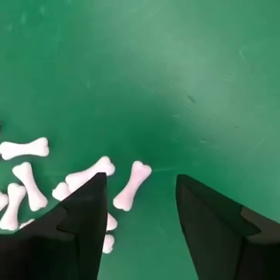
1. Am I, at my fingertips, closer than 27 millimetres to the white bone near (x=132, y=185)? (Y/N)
Y
